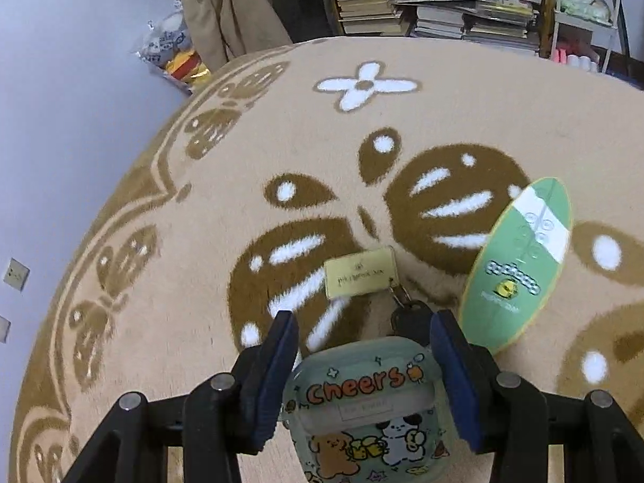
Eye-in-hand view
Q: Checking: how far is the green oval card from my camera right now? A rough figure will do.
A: About 20 cm.
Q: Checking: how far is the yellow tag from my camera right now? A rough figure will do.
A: About 22 cm.
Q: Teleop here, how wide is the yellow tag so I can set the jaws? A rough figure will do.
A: About 3 cm.
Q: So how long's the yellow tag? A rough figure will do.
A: About 5 cm.
